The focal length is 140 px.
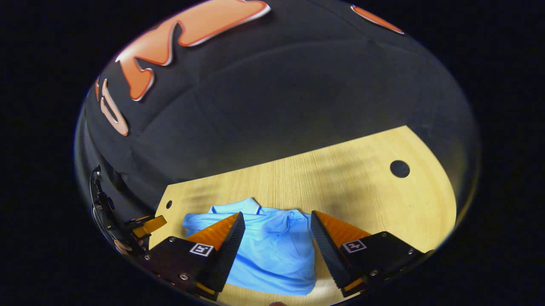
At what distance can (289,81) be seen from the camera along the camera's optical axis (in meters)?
0.185

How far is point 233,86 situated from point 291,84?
0.094m

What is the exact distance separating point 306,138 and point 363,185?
7.01 inches

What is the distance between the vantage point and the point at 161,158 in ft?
1.253

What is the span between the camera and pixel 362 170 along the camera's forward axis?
254 mm

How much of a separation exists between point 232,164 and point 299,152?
0.201m

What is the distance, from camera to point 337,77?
0.170 meters

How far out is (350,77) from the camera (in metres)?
0.165

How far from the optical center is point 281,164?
370mm

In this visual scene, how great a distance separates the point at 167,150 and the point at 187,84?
0.277 meters

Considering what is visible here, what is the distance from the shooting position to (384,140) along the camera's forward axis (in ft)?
0.891

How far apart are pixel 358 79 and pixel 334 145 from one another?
21.1 centimetres

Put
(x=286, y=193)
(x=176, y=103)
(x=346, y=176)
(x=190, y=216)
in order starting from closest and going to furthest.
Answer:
(x=176, y=103)
(x=346, y=176)
(x=286, y=193)
(x=190, y=216)

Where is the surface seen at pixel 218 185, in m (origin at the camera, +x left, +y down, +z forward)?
(0.178, 0.107, 0.410)

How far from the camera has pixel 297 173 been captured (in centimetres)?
32.7

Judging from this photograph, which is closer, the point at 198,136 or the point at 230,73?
the point at 230,73

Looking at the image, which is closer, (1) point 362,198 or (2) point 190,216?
(1) point 362,198

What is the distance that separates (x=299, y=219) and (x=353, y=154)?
8.57 inches

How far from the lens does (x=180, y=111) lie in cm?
21.8

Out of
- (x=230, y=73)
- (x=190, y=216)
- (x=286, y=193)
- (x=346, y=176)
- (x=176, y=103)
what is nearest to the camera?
(x=230, y=73)

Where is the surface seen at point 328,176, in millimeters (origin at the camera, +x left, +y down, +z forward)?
(-124, 50, 285)

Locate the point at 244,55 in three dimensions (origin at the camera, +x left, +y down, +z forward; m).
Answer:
(0.042, -0.167, 0.142)

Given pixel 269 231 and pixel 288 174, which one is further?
pixel 288 174
